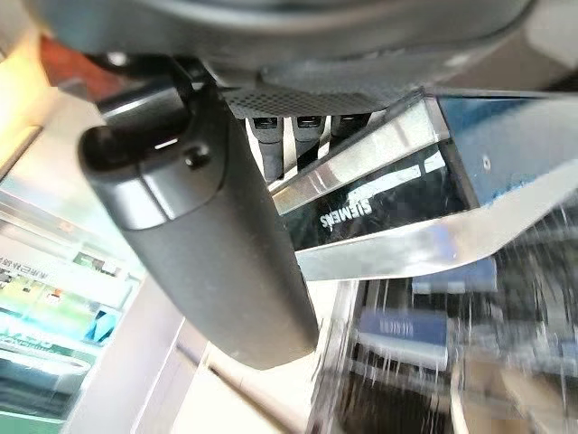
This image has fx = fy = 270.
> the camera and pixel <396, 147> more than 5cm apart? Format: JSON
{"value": true}
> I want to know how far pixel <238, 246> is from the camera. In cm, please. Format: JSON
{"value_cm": 7.0}
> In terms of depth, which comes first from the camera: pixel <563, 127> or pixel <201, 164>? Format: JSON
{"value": "pixel <201, 164>"}
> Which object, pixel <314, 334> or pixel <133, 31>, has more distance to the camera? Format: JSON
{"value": "pixel <314, 334>"}
